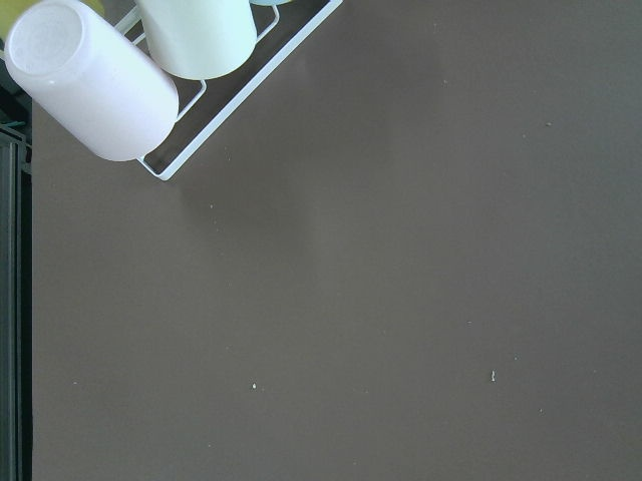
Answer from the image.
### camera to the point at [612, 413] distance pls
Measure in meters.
0.351

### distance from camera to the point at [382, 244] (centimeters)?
38.1

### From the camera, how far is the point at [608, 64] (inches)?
15.0

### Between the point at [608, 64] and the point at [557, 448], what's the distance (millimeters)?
309

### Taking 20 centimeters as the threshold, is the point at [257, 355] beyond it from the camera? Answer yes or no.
yes

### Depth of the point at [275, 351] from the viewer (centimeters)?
37.8

